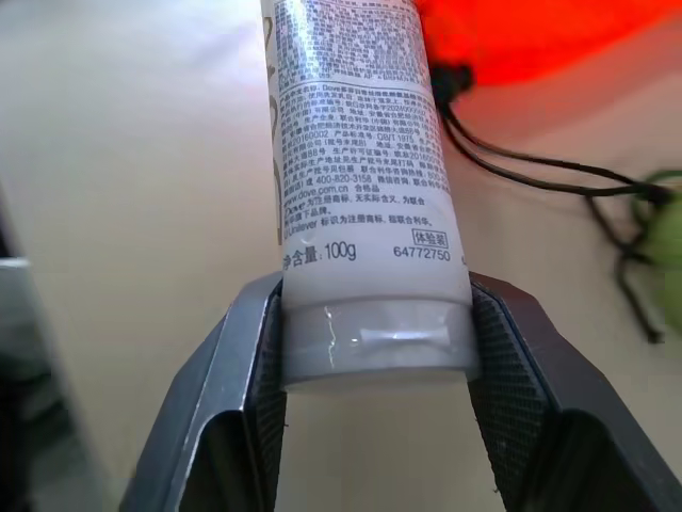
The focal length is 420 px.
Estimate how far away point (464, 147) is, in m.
0.14
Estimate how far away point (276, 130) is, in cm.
9.6
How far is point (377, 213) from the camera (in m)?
0.08
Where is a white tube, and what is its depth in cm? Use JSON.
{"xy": [377, 292], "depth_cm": 7.0}
